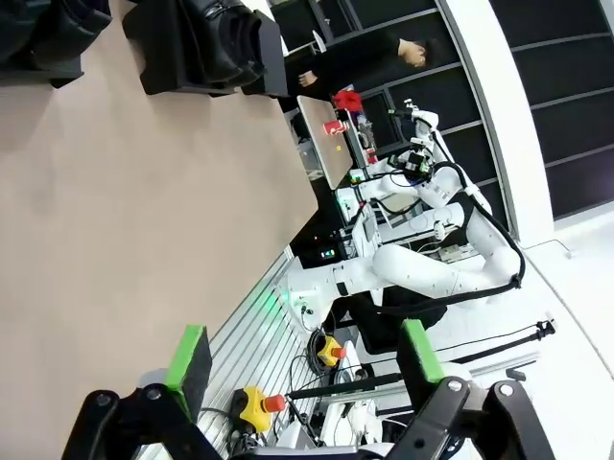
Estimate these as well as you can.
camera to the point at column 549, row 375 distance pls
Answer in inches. Approximately 87.0 in.
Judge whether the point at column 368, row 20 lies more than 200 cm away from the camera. yep
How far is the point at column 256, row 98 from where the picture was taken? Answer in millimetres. That's 941 mm.
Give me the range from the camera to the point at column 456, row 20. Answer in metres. The point at column 456, row 20 sits about 3.485 m away.
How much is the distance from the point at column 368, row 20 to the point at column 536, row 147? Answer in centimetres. About 275.9 cm, straight-line.
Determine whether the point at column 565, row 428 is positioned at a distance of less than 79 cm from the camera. nope
